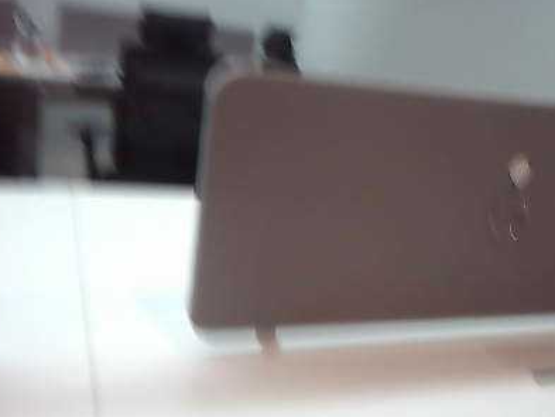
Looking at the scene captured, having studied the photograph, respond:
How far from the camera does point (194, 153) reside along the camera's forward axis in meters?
2.76

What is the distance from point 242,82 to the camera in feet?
2.18

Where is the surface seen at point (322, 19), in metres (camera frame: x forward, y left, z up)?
(3.979, -0.280, 1.152)

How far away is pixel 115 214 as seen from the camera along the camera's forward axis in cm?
124.1

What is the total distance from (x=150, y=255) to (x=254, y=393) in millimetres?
426

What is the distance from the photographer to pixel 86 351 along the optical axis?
0.74m

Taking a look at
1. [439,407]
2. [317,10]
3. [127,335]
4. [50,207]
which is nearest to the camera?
[439,407]

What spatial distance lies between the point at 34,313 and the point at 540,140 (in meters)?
0.67

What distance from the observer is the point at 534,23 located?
7.038 ft

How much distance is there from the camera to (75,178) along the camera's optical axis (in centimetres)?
344.3

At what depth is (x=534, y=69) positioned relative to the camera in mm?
2126

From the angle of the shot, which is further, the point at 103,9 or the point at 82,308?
the point at 103,9

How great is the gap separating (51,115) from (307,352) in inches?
116.93

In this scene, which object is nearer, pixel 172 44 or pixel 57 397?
pixel 57 397

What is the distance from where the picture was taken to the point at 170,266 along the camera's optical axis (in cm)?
102.2

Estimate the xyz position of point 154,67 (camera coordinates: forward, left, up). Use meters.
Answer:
(2.785, 0.503, 0.584)

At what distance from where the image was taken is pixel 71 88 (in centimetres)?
344.6

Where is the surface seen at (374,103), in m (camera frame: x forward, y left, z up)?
(0.720, -0.109, 0.118)

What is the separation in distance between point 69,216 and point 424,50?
2057 mm

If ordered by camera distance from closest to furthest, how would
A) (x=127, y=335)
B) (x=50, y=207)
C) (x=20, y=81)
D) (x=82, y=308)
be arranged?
(x=127, y=335)
(x=82, y=308)
(x=50, y=207)
(x=20, y=81)

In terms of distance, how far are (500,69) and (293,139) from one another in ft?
6.05

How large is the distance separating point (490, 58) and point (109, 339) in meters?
2.01
